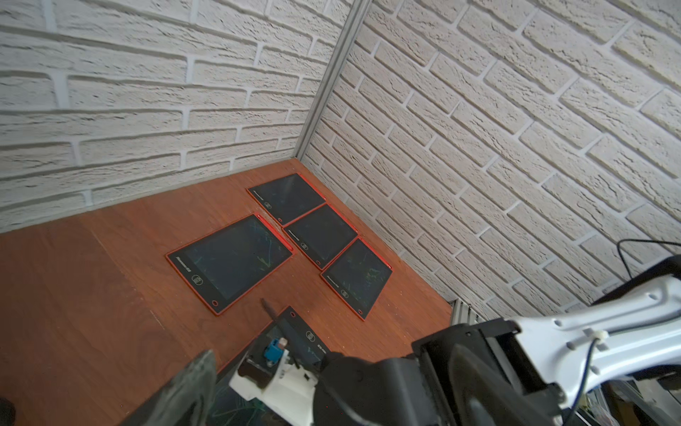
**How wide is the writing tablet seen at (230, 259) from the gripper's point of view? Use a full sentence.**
The writing tablet seen at (230, 259) is roughly 138 millimetres across.

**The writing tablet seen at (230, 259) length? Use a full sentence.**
The estimated length of the writing tablet seen at (230, 259) is 210 millimetres.

